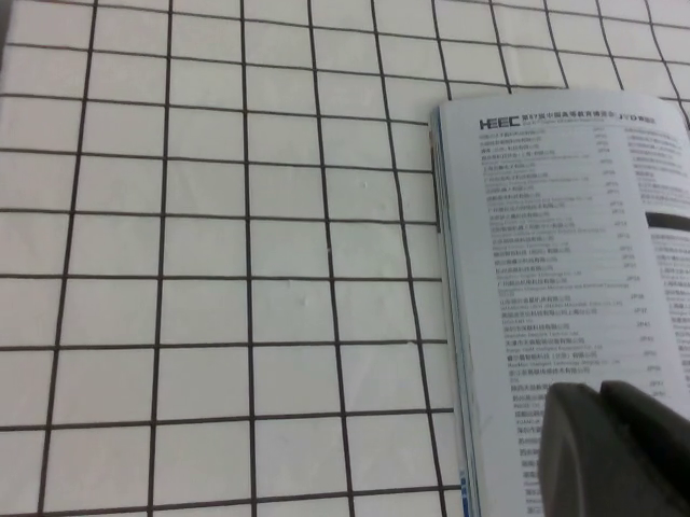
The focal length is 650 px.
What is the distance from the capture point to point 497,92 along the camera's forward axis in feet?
1.592

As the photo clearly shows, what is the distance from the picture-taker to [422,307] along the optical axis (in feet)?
1.297

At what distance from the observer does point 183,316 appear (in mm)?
364

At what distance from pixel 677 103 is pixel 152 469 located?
0.466 meters

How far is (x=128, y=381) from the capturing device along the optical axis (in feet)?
1.125

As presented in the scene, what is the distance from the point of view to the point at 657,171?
17.65 inches

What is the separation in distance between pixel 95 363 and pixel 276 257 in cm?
11.6

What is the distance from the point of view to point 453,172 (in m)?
0.435

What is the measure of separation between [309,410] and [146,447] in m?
0.086

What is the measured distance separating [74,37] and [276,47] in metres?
0.133

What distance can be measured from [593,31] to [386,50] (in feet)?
0.599

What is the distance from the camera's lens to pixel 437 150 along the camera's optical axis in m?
0.446

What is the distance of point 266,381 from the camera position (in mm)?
357

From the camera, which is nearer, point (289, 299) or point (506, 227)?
point (289, 299)

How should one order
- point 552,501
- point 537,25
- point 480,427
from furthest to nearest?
1. point 537,25
2. point 480,427
3. point 552,501

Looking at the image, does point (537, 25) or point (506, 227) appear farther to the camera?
point (537, 25)

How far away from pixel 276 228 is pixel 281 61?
0.134m

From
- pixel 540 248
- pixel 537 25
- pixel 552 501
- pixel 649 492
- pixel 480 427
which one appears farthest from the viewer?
pixel 537 25

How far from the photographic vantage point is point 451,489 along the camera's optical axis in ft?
1.152

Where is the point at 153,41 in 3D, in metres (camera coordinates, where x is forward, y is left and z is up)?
(0.443, 0.127, 0.153)

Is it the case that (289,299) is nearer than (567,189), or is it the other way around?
(289,299)

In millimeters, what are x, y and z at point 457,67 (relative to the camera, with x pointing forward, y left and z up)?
(489, -87, 150)

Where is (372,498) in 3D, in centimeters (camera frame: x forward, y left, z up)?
(34.2, -1.6, -12.1)
